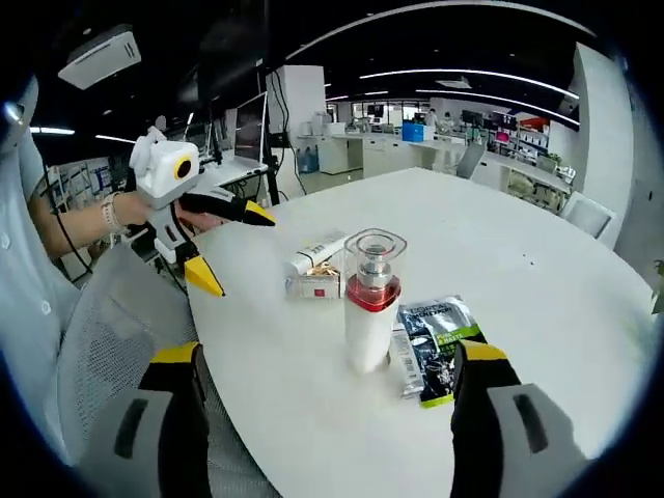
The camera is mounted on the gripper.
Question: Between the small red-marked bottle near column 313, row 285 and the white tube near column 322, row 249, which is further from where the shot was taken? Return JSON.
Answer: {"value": "white tube"}

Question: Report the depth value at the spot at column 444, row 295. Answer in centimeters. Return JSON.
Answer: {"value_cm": 31}

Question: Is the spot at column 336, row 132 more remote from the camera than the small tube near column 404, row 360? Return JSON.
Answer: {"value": true}

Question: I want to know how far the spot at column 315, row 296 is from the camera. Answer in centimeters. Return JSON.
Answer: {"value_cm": 32}

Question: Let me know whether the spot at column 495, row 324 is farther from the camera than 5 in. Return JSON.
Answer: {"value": true}

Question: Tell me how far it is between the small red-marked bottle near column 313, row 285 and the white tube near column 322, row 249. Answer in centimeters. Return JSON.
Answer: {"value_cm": 10}

